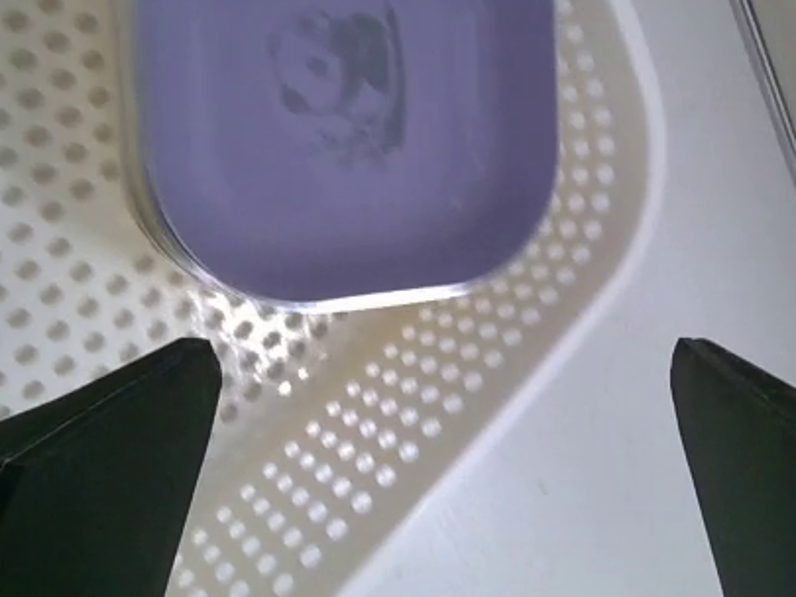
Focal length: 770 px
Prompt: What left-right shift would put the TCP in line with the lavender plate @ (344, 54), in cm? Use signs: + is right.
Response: -3.5

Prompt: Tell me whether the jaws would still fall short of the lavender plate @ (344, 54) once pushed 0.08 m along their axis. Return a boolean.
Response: True

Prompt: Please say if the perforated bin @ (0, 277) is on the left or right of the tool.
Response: left

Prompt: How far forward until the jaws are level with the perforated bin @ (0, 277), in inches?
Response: 2.8

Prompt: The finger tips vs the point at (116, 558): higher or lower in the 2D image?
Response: Higher

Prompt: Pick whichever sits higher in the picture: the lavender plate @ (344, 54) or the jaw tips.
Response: The lavender plate @ (344, 54)

